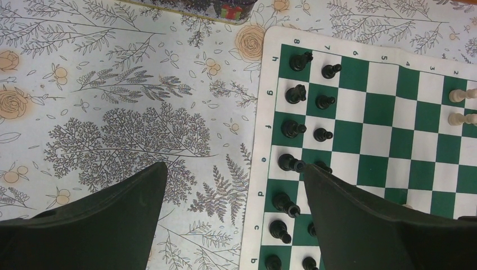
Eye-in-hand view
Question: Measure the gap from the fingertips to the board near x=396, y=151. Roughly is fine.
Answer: About 10 inches

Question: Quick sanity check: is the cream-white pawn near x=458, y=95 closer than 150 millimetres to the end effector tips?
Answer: No

